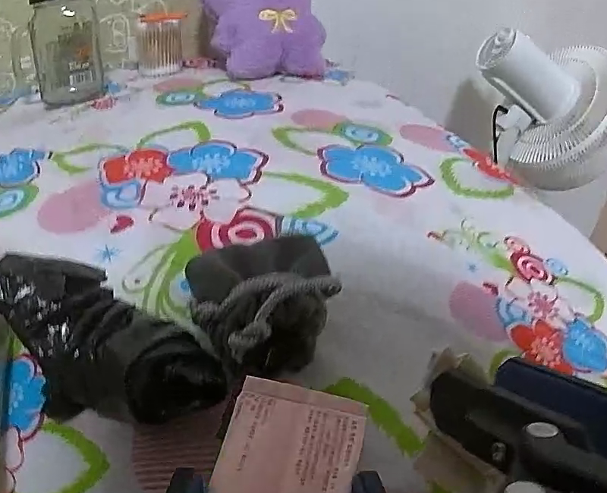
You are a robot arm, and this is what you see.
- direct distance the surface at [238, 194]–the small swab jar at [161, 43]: 34.4 cm
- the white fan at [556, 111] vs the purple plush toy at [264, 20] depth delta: 15.8 cm
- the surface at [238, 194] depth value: 28.9 cm
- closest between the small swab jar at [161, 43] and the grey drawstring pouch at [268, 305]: the grey drawstring pouch
